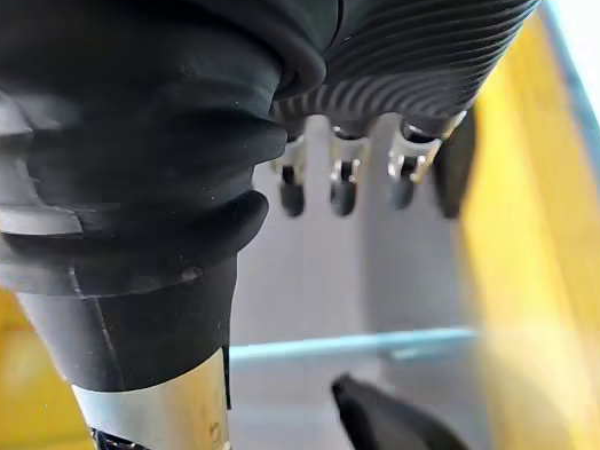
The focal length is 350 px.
the spot at (x=72, y=289) z distance from camera (mm): 62
range to the spot at (x=499, y=2) (mm): 75
the spot at (x=440, y=85) behind the spot at (x=194, y=178) (depth) (mm): 40
the spot at (x=257, y=222) depth (mm): 82
the spot at (x=184, y=274) distance from viewpoint (mm): 69
range to the spot at (x=328, y=52) (mm): 80
spatial distance the spot at (x=499, y=2) to the spot at (x=72, y=289) (mm): 101
line length the spot at (x=328, y=52) to the spot at (x=184, y=274) (mm): 57
